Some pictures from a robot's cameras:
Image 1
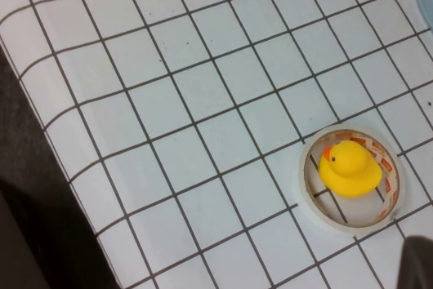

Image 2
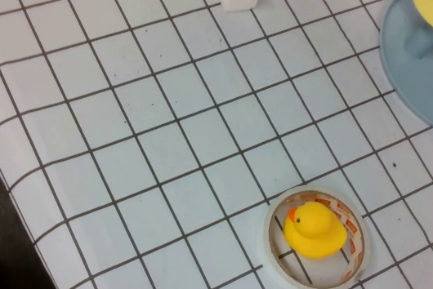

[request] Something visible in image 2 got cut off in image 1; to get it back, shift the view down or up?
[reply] Up.
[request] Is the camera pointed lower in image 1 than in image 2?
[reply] Yes.
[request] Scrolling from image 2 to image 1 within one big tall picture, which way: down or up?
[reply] Down.
